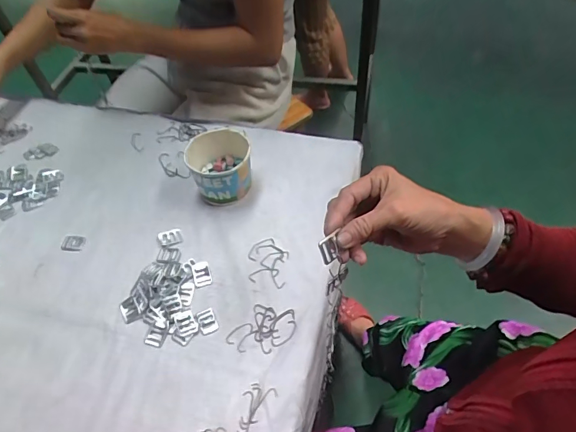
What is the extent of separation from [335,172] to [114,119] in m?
0.387

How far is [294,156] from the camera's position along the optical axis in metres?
0.671

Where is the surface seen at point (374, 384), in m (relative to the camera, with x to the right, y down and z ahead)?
(0.249, 0.486, 1.209)

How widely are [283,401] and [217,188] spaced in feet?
0.940

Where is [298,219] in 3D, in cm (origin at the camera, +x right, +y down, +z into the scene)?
(1.5, 0.5, 59.3)

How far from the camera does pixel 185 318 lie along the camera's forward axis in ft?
1.667

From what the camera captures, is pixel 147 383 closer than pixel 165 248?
Yes

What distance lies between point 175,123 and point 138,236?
0.702 feet

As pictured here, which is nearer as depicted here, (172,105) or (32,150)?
(32,150)

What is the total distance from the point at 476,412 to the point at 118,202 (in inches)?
21.13

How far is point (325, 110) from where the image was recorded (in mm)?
2131

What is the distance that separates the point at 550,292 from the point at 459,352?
0.738 feet

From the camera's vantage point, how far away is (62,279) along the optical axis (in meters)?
0.555

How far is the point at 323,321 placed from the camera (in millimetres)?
495

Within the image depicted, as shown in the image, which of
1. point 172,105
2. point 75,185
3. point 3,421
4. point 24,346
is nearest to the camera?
point 3,421

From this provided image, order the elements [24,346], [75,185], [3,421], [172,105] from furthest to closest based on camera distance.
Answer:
[172,105] > [75,185] > [24,346] > [3,421]

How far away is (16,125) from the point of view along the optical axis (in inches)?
28.52

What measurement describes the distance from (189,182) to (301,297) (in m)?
0.257

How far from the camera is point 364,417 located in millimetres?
1162

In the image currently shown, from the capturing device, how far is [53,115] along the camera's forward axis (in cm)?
73.2

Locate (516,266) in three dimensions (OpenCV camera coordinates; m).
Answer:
(0.207, 0.046, 0.379)

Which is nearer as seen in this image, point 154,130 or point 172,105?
point 154,130

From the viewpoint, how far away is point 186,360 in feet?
1.587
